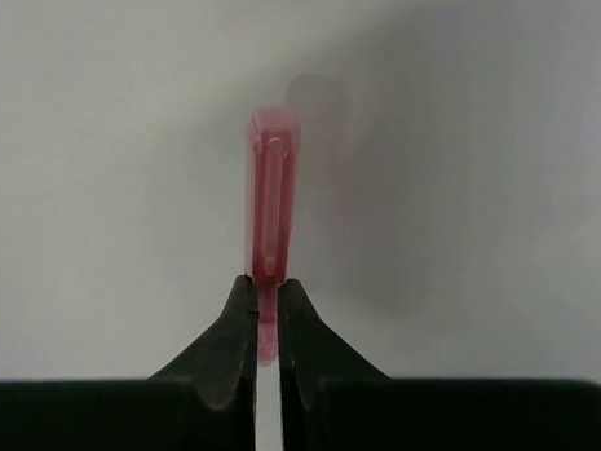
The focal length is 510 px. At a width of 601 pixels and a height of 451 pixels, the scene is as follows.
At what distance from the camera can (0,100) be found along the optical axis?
225mm

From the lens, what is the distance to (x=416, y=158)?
159 millimetres

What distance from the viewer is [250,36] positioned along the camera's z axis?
0.162 meters

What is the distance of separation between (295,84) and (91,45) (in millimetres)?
86

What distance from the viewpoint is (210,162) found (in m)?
0.193

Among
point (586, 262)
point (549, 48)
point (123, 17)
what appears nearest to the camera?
point (549, 48)

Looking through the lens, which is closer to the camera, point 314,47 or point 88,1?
point 314,47

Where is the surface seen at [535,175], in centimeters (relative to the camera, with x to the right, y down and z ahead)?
(6.7, -1.4, 14.7)

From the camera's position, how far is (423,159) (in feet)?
0.520

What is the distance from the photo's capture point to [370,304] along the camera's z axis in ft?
0.637

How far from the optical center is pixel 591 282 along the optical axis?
6.14 inches

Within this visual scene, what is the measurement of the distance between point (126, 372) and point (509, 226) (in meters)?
0.227

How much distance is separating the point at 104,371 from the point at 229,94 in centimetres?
20.5

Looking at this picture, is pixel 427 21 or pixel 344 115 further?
pixel 344 115

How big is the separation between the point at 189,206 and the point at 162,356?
0.332 ft

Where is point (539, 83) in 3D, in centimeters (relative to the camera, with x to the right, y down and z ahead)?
(6.3, -3.8, 13.6)

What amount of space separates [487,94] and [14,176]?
22.2 centimetres

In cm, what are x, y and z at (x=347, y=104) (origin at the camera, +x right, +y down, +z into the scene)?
(1.4, -3.8, 16.0)

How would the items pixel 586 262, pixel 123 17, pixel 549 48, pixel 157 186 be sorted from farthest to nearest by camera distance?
pixel 157 186, pixel 123 17, pixel 586 262, pixel 549 48

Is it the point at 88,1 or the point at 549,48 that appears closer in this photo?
the point at 549,48

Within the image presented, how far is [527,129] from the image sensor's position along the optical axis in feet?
0.467

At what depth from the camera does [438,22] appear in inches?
5.43
